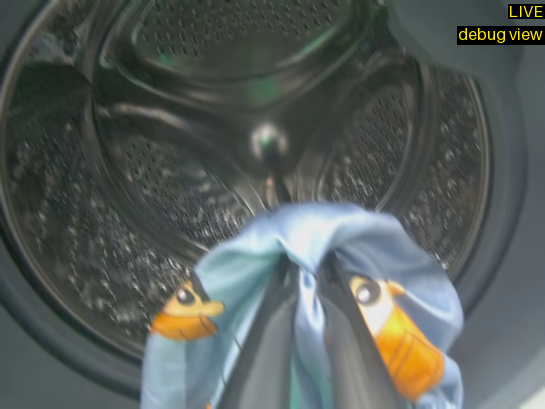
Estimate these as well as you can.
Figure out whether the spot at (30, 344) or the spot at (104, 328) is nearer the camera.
spot at (30, 344)

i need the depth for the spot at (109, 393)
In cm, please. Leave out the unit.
20.6

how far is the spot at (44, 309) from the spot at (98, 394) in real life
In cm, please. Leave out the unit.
6.9

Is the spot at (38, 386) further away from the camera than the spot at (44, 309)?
No.

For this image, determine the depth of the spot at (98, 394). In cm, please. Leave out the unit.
20.0

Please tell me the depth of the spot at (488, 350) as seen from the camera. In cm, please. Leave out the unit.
15.7

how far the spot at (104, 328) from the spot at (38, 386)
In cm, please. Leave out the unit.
7.1

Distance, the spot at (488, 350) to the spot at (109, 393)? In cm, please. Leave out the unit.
25.3

